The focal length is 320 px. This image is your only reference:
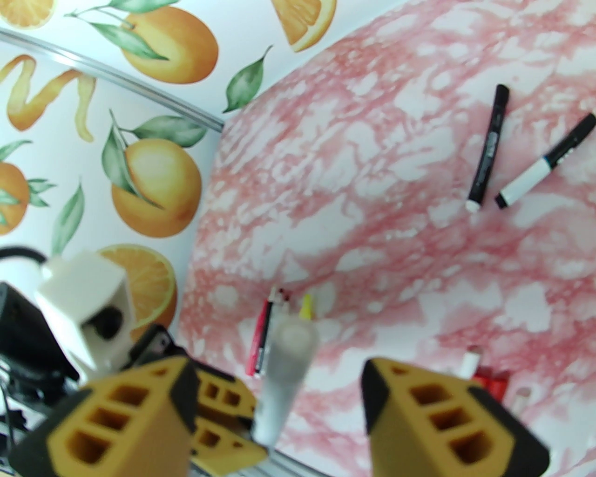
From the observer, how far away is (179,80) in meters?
0.745

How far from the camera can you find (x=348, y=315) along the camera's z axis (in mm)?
328

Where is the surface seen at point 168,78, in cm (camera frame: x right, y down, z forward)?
(-30.4, -40.0, 74.0)

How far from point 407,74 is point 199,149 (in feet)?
2.193

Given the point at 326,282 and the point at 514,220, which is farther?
the point at 326,282

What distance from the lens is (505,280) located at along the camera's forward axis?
20.3 centimetres

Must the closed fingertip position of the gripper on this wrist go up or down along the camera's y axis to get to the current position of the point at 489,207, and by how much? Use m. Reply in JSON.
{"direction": "up", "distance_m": 0.065}

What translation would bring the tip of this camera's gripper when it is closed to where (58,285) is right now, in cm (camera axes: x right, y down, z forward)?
(-9.9, -2.2, 1.6)

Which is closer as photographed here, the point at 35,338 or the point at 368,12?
the point at 35,338

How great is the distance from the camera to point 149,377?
0.236 feet

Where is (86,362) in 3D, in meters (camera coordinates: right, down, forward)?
(-0.094, 0.067, 0.116)

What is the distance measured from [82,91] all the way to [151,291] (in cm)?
59.0

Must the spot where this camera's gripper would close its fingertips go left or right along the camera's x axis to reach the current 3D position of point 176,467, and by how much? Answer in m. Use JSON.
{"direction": "left", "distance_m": 0.032}

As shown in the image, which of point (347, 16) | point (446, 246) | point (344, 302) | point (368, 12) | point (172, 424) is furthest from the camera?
point (347, 16)

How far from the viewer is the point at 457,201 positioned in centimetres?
26.3

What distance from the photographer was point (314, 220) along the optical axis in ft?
1.394

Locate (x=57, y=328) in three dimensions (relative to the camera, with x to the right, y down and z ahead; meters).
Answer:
(-0.104, 0.048, 0.108)

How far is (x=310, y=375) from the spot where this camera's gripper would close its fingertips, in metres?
0.282

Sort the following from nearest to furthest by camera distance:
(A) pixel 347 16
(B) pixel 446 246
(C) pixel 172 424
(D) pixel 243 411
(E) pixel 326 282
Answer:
(C) pixel 172 424, (D) pixel 243 411, (B) pixel 446 246, (E) pixel 326 282, (A) pixel 347 16

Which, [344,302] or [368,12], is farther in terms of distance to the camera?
[368,12]

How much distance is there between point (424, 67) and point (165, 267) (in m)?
0.734

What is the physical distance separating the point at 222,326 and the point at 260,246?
0.529 feet

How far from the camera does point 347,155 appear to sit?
410 millimetres

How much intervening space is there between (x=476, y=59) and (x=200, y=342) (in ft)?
2.145

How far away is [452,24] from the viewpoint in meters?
0.307

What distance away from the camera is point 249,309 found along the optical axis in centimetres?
47.6

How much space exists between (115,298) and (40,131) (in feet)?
2.529
